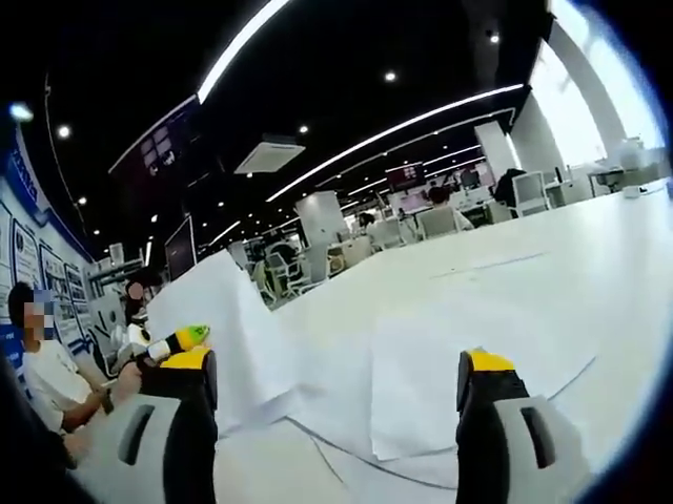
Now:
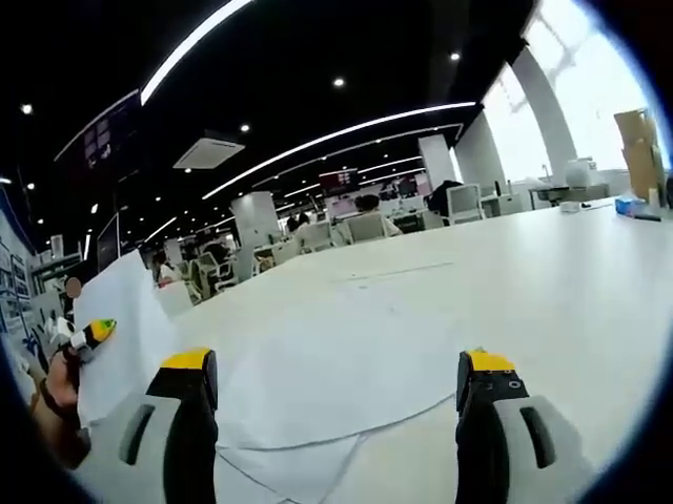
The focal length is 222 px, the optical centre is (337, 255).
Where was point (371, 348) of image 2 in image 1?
[506, 337]
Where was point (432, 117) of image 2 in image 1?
[484, 103]
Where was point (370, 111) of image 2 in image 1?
[423, 103]
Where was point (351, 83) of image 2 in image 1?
[401, 76]
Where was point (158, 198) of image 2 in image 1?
[221, 204]
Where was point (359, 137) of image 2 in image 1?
[416, 129]
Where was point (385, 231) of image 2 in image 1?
[457, 225]
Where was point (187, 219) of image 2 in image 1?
[251, 222]
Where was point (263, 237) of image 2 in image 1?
[331, 236]
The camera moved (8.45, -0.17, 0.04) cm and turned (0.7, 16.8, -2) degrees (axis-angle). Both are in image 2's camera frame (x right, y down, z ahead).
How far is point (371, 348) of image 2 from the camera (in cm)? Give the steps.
Match in image 1: (506, 337)
Lens distortion: too large to triangulate
Depth by eye ≈ 21.9 cm
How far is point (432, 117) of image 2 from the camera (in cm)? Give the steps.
Match in image 1: (484, 103)
Lens distortion: too large to triangulate
Depth by eye ≈ 403.4 cm
